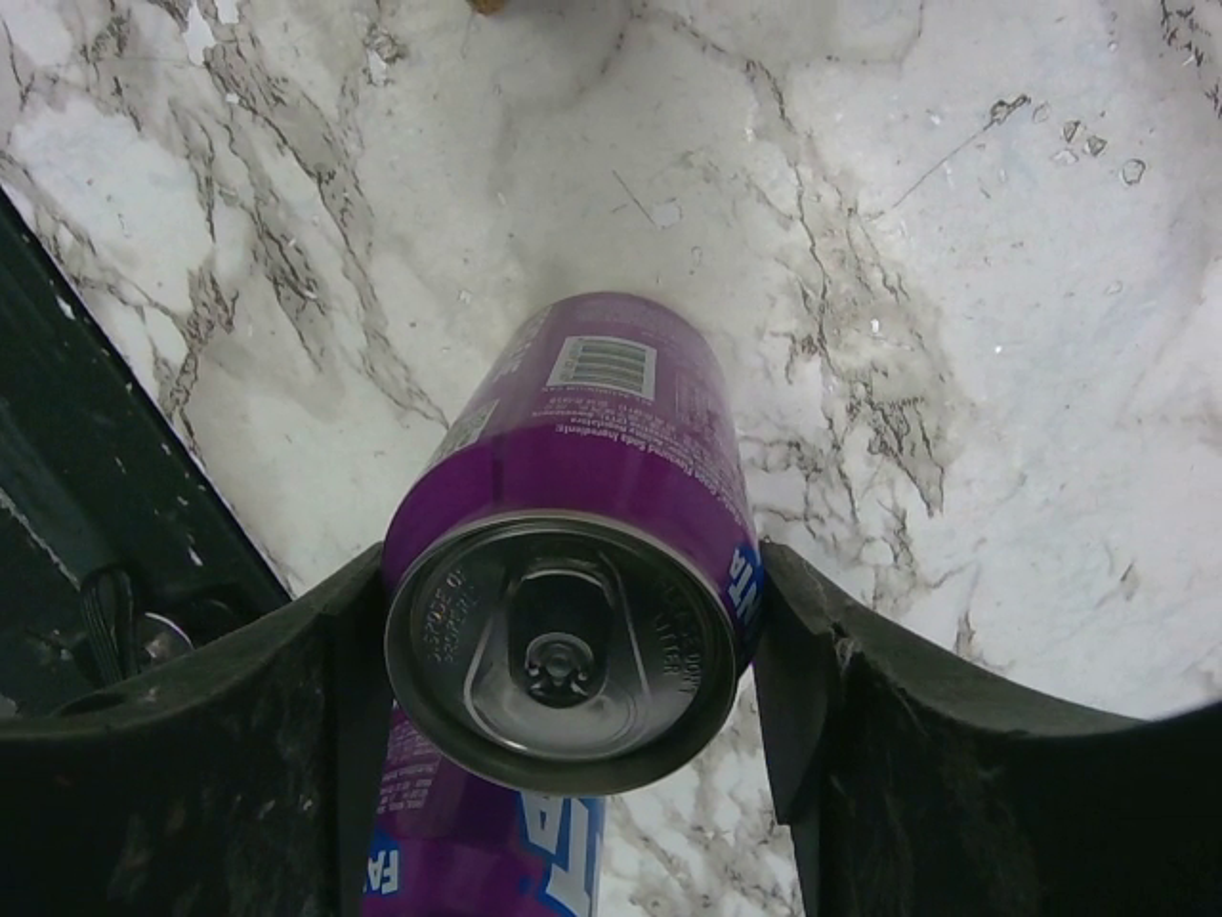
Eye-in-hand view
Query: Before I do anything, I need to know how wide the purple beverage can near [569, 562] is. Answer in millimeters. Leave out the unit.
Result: 58
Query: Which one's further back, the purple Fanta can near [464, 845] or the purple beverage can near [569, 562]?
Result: purple Fanta can
